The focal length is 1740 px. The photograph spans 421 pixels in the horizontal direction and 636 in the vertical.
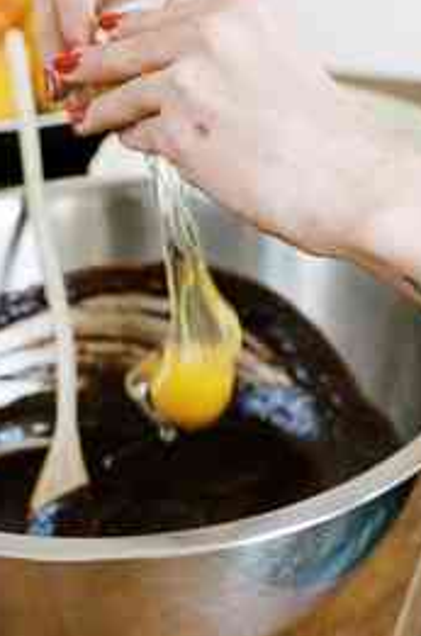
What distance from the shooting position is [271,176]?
2.29ft

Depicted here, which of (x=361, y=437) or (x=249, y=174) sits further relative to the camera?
(x=361, y=437)

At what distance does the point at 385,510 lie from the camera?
745 millimetres

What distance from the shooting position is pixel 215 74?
2.30ft

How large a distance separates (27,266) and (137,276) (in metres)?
0.06

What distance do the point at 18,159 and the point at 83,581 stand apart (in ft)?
1.63

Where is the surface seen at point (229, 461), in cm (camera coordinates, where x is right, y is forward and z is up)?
(1, 84, -7)

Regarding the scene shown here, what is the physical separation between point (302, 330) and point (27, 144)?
0.58 ft

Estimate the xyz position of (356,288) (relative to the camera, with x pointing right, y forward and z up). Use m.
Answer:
(0.08, 0.92, 0.02)

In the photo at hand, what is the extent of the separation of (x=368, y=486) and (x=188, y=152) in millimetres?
153

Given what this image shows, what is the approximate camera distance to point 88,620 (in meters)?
0.72

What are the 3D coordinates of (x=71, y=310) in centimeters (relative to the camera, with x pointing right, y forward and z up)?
(-8, 95, 0)

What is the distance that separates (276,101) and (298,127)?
0.01 meters

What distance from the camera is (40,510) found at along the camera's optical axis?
0.82 metres

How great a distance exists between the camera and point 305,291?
940 millimetres

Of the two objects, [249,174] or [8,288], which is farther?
[8,288]

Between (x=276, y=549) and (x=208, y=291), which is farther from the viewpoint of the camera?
(x=208, y=291)

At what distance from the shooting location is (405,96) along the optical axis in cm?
134

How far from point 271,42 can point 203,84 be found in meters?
0.03

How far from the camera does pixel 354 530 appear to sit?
2.39 ft

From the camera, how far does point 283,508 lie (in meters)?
0.76
